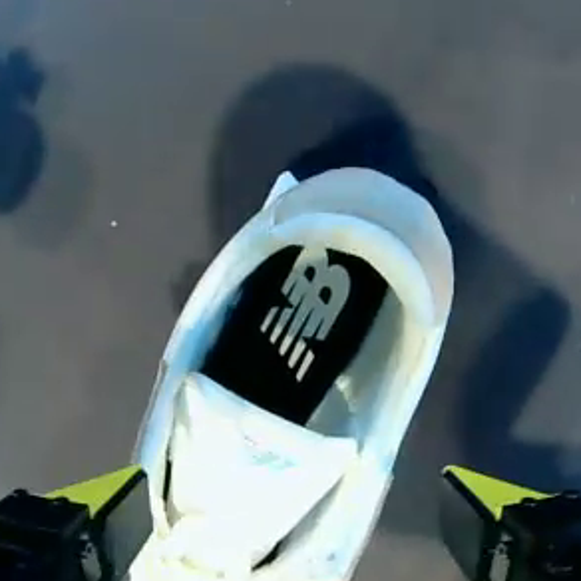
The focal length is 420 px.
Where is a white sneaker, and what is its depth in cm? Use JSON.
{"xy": [307, 339], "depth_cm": 18.2}
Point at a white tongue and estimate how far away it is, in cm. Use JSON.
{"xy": [253, 472], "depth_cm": 13.6}
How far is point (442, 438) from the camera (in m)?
0.228
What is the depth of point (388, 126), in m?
0.198
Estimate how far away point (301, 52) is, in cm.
19.4
